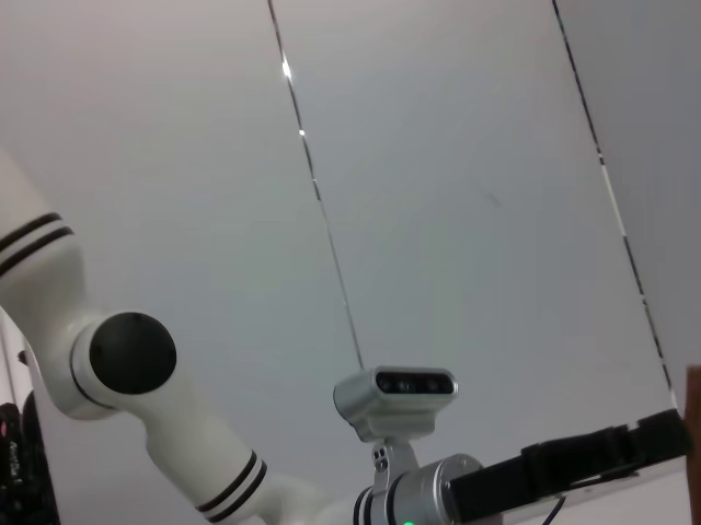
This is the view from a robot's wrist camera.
If you measured straight from the surface at (x=138, y=171) to the surface at (x=197, y=431) with a ruler, what would you get? [inches]
Answer: 16.5 in
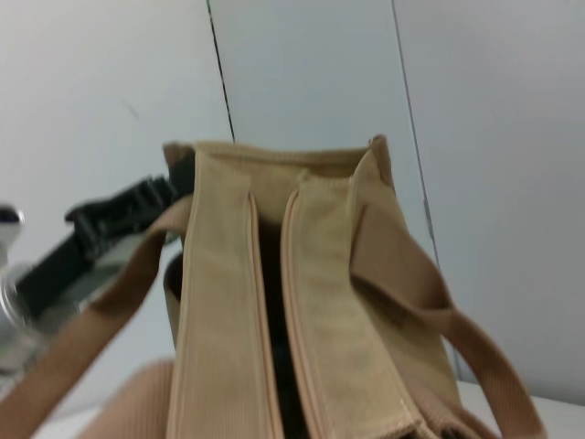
If you measured straight from the surface at (x=41, y=62) to the surface at (x=329, y=103) with a ruler, what would you get? [inches]
Answer: 16.4 in
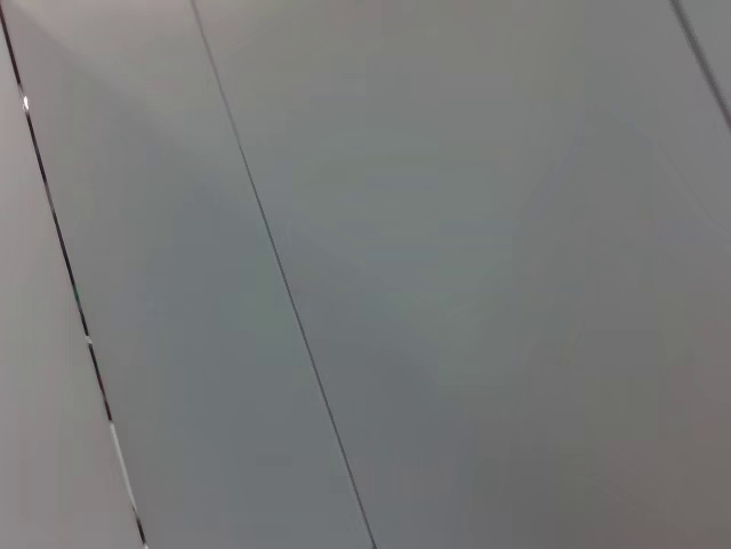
If you measured straight from the surface at (x=5, y=48) to the surface at (x=628, y=148) with a ruler, what would you get? [inches]
Answer: 35.1 in
